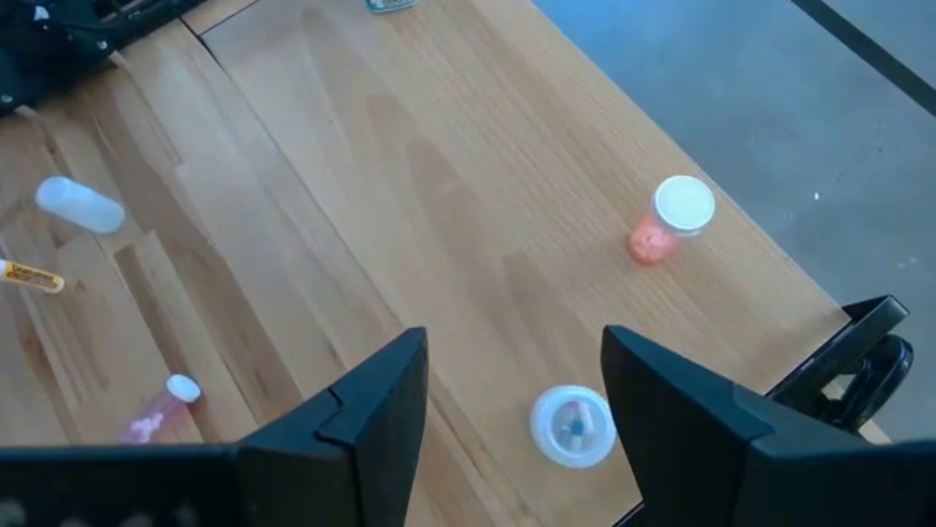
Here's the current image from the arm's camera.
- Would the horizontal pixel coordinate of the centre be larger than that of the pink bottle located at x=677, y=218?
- No
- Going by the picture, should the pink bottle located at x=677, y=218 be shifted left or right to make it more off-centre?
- Right
